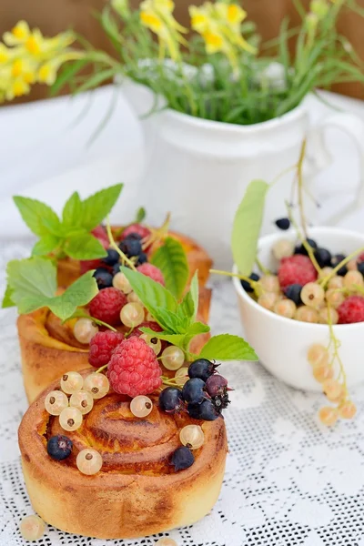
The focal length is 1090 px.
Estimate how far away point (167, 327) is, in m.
0.471
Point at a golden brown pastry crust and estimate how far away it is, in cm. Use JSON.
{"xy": [123, 470], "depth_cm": 44.0}
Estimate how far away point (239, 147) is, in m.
0.580
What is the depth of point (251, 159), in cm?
58.4
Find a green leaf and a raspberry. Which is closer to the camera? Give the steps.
Green leaf: at (248, 226), depth ~ 52.6 cm
Raspberry: at (134, 369), depth ~ 44.5 cm
Comparison: 44.5 < 52.6
Closer to the camera: raspberry
